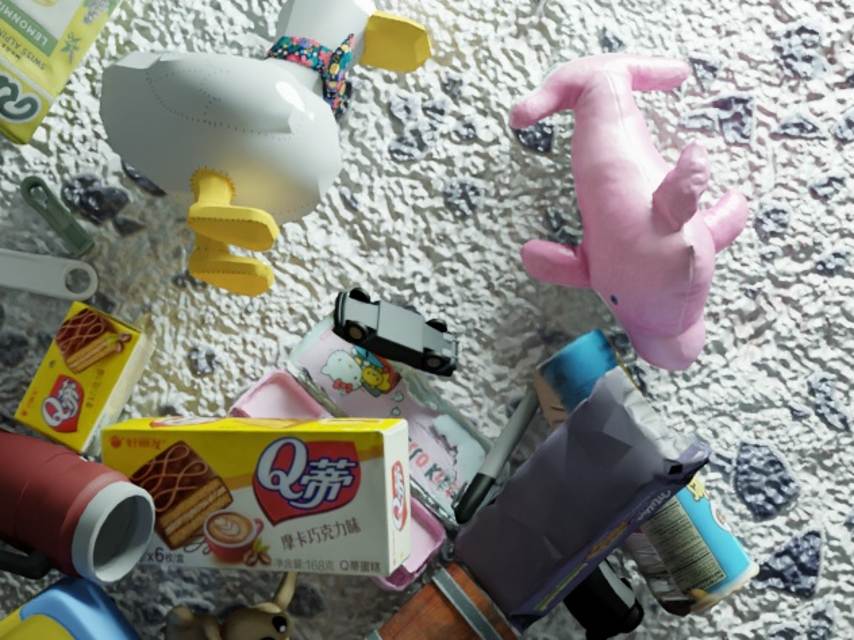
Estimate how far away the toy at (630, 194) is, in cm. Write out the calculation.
Edges: (652, 56), (652, 365)
True span across the line of sight ~ 24.0 cm
Span in the image = 365 - 56 = 309 px
Focal length ~ 1240 px
Distance from the camera = focal length * true span / span in the image = 1240 * 24.0 / 309 = 96.3 cm
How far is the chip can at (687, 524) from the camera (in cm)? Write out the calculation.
Edges: (559, 349), (718, 602)
True span across the line of sight ~ 23.7 cm
Span in the image = sqrt((718 - 559)**2 + (602 - 349)**2) = 299 px
Distance from the camera = focal length * true span / span in the image = 1240 * 23.7 / 299 = 98.3 cm
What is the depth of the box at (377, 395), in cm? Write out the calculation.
Edges: (289, 353), (453, 528)
True span across the line of sight ~ 19.4 cm
Span in the image = sqrt((453 - 289)**2 + (528 - 353)**2) = 240 px
Distance from the camera = focal length * true span / span in the image = 1240 * 19.4 / 240 = 100.2 cm
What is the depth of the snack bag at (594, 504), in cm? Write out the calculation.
Edges: (657, 417), (479, 607)
True span across the line of sight ~ 19.6 cm
Span in the image = sqrt((657 - 479)**2 + (607 - 417)**2) = 260 px
Distance from the camera = focal length * true span / span in the image = 1240 * 19.6 / 260 = 93.5 cm
